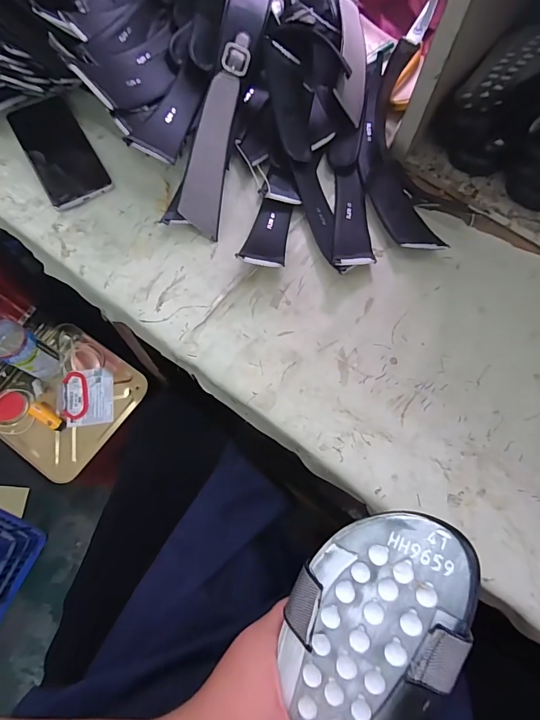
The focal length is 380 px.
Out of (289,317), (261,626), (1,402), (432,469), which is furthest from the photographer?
(1,402)

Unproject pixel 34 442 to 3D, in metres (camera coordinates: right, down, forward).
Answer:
(-0.436, 0.153, 0.715)

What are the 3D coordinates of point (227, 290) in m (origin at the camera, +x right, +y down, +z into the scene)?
(-0.046, -0.076, 0.420)

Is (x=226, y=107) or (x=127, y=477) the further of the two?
(x=127, y=477)

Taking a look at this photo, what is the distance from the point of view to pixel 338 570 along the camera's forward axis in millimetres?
248

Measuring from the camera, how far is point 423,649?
8.60 inches

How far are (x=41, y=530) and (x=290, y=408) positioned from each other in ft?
3.026

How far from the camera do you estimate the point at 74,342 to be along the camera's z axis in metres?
0.809

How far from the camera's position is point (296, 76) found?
0.436 m

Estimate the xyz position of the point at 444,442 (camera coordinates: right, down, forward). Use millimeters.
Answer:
(169, 80, 372)

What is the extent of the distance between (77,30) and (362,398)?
472mm

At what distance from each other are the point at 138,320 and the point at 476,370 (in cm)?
35.9

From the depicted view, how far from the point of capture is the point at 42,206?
451mm

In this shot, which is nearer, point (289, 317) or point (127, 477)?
point (289, 317)

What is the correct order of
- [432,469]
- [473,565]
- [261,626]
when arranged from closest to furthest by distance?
[473,565], [261,626], [432,469]

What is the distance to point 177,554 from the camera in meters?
0.404

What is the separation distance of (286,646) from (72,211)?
1.562ft

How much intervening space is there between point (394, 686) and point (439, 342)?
0.299m

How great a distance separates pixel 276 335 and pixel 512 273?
28.7 centimetres

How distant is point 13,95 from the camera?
18.53 inches

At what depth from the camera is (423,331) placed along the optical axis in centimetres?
41.1

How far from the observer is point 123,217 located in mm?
450

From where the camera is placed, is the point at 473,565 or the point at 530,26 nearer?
the point at 473,565
